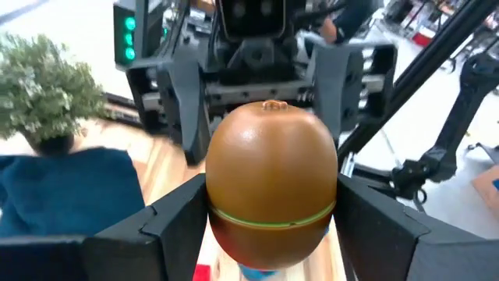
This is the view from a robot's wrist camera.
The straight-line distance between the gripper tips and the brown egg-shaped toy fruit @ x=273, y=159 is 0.030 m.
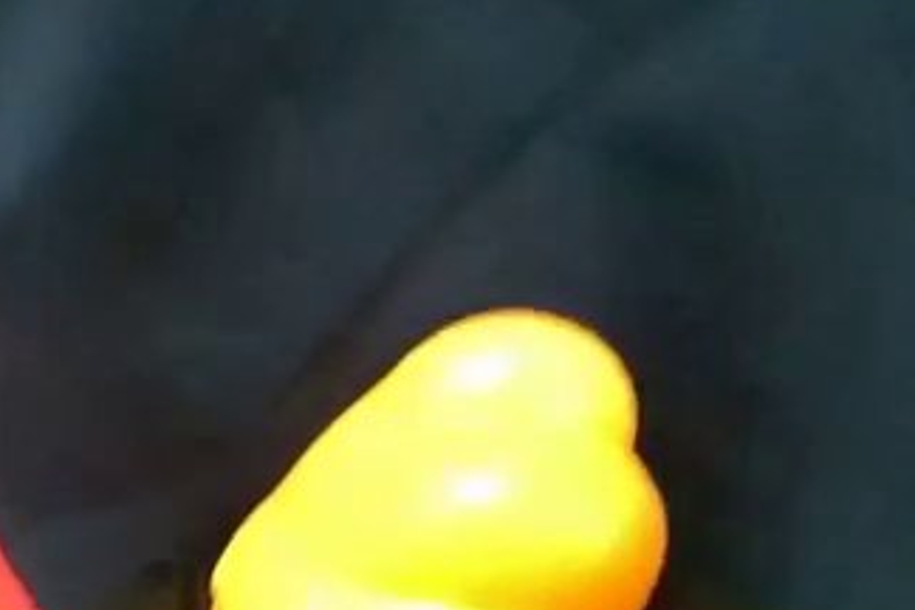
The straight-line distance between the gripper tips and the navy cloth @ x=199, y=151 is 0.055 m.
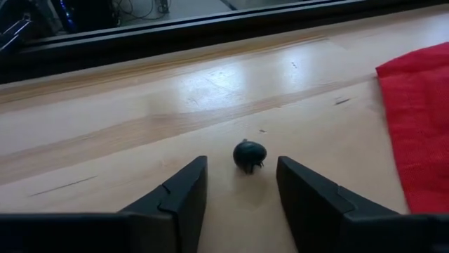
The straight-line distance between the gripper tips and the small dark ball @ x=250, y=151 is 0.009 m.
